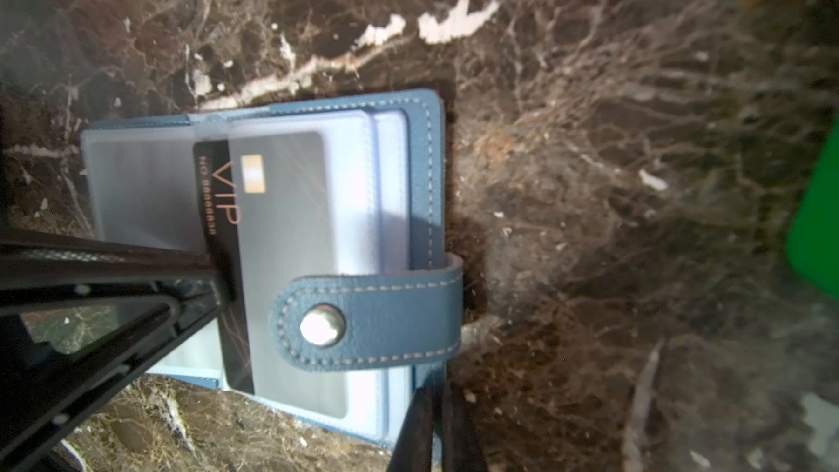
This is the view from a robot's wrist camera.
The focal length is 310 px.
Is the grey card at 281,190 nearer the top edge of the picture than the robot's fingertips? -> yes
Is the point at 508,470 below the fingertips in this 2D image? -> yes
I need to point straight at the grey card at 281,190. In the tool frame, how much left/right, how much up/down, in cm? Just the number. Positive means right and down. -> (-4.6, -5.2)
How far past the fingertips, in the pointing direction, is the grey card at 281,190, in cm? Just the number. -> 3.0
